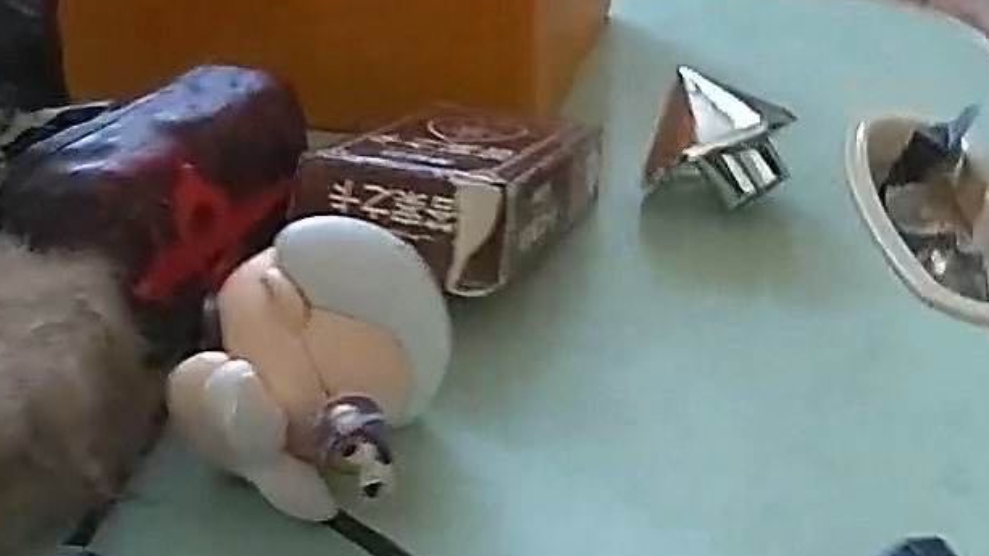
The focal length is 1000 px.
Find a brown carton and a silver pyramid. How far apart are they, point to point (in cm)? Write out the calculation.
Brown carton: at (481, 189), depth ≈ 16.2 cm
Silver pyramid: at (715, 141), depth ≈ 19.9 cm
Gap across the image ≈ 4.9 cm
Depth gap = 19.9 - 16.2 = 3.7 cm
Total distance = √(gap across the image² + depth gap²) = √(4.9² + 3.7²) = 6.1 cm
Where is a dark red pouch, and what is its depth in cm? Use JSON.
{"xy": [158, 173], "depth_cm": 15.1}
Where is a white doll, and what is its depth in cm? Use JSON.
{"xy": [320, 350], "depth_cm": 12.8}
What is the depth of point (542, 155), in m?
0.180
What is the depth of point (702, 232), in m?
0.206
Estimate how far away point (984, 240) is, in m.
0.210
